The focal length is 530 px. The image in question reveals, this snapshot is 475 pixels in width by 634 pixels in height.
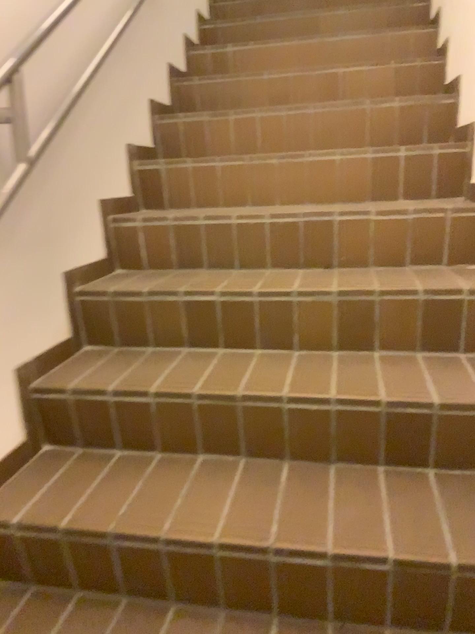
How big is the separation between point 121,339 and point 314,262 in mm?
634

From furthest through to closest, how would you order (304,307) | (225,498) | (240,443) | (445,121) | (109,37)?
(445,121) → (109,37) → (304,307) → (240,443) → (225,498)

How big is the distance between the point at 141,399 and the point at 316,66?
1.93 m

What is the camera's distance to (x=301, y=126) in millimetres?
2137

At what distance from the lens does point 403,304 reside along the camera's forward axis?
1.37m

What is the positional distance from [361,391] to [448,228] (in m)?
0.66

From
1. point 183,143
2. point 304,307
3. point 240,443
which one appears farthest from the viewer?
point 183,143

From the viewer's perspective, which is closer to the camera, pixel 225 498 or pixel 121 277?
pixel 225 498

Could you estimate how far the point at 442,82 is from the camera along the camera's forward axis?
208 cm

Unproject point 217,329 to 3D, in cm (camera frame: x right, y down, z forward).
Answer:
(-5, 5, 148)

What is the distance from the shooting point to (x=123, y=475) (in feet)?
4.04

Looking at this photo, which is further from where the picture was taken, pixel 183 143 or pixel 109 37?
pixel 183 143

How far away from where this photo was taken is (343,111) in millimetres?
2158

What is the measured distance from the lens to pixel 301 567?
3.28 ft

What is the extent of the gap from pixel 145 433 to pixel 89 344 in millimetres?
402

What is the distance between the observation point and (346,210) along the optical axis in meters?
1.62

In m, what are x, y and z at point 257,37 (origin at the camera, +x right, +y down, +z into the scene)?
(0.11, -1.46, 2.84)

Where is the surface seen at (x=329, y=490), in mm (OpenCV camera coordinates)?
(199, 387, 1142)

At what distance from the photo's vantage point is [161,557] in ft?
3.38

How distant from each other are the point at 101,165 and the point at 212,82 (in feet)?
3.29

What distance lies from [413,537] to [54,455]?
859mm

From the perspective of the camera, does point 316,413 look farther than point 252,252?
No

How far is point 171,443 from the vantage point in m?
1.29
